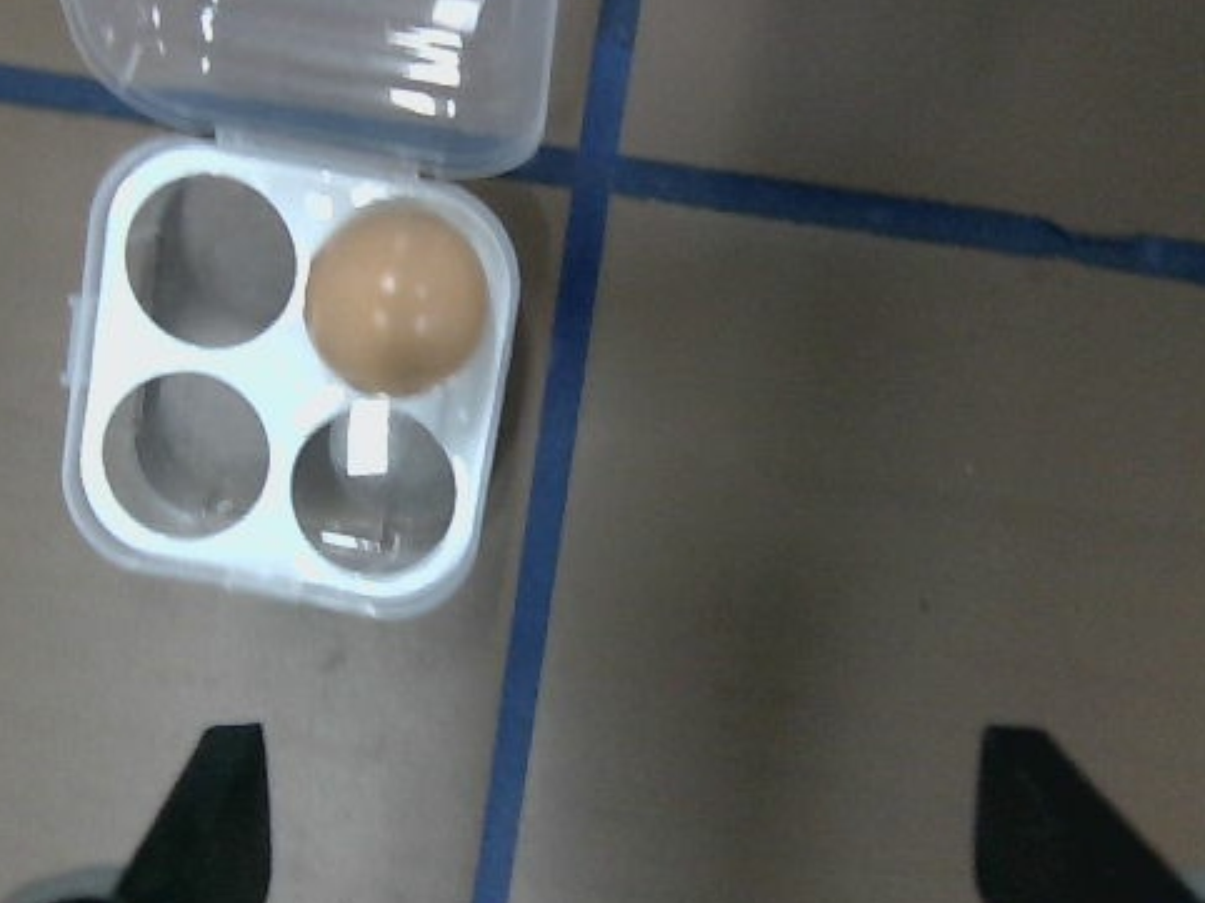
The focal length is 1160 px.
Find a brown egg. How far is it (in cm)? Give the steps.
Pixel: (398, 296)
Endpoints: (331, 367), (462, 236)
Apparent size = √((462 − 331)² + (367 − 236)²) = 185 px
True size ≈ 4.0 cm
Distance = focal length × true size ÷ apparent size = 1160 × 4.0 ÷ 185 = 25.1 cm
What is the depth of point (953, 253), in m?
0.293
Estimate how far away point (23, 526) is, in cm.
31.5
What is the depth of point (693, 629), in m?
0.309
